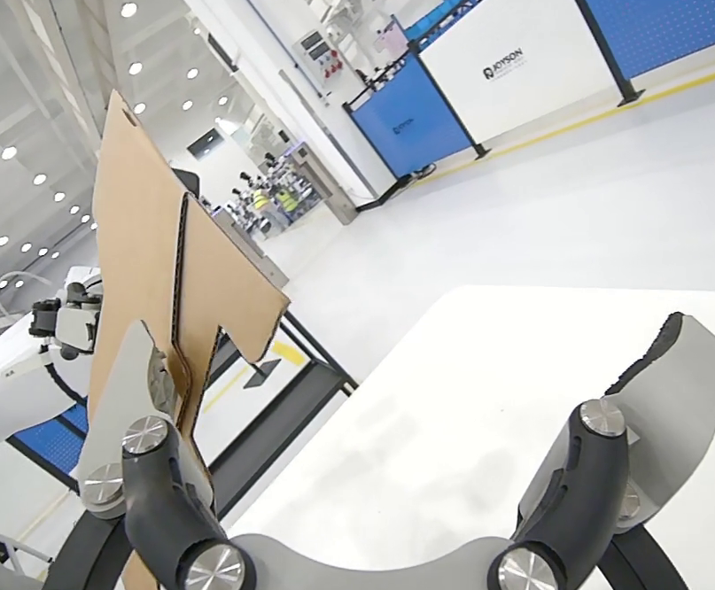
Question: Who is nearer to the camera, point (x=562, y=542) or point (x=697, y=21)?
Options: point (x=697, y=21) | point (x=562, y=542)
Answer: point (x=562, y=542)

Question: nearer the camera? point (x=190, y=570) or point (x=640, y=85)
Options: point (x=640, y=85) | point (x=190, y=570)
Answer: point (x=190, y=570)

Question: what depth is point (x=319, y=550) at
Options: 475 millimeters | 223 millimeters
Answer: 475 millimeters

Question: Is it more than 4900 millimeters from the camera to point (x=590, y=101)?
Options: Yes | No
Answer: No

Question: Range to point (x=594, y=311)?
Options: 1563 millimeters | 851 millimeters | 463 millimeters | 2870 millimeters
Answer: 463 millimeters

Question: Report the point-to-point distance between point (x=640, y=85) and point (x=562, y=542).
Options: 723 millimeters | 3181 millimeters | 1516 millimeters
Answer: 3181 millimeters

